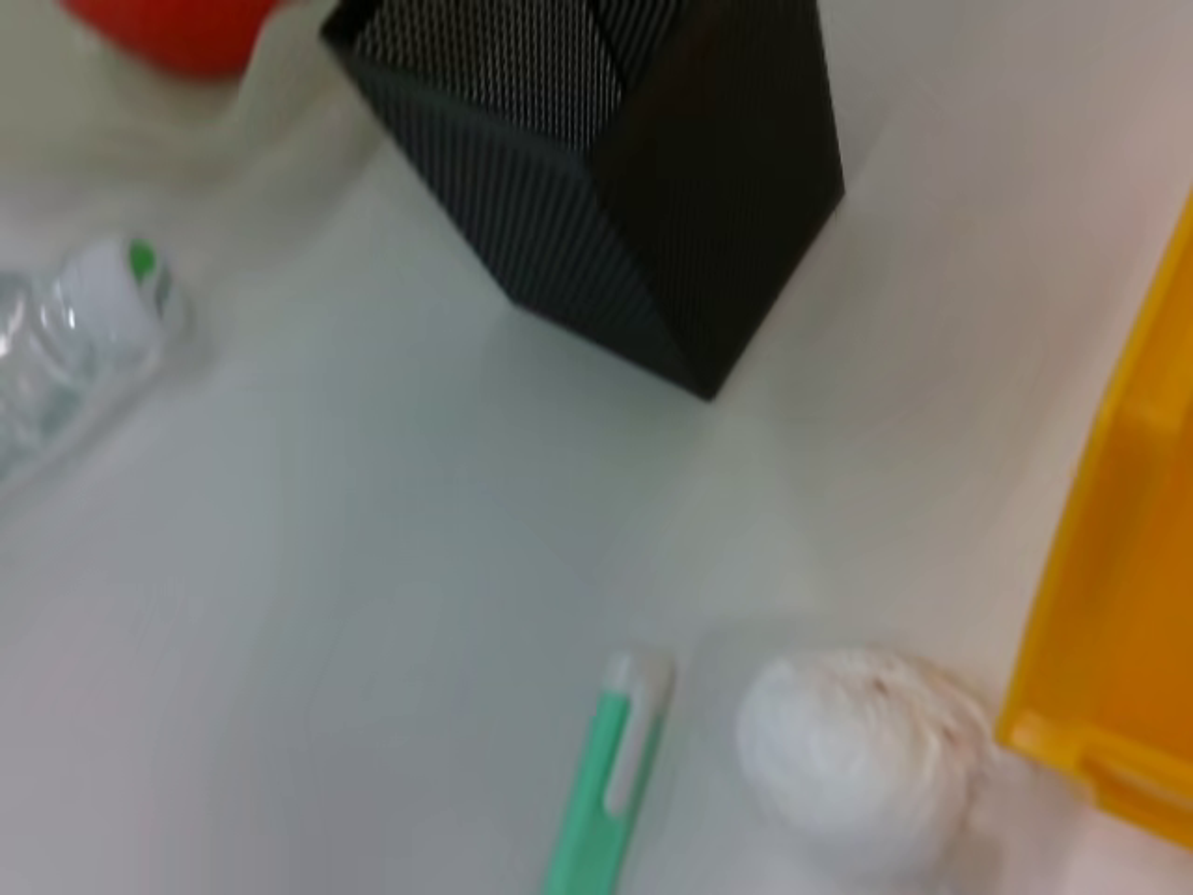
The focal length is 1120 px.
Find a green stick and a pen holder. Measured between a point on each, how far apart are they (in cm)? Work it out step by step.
Green stick: pixel (610, 784), depth ≈ 26.9 cm
Pen holder: pixel (617, 170), depth ≈ 21.2 cm
Gap in the image plane ≈ 13.2 cm
Depth gap = 26.9 − 21.2 = 5.7 cm
Distance = √(gap in the image plane² + depth gap²) = √(13.2² + 5.7²) = 14.4 cm
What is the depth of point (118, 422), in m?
0.355
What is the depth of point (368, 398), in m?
0.331
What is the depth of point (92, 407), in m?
0.360
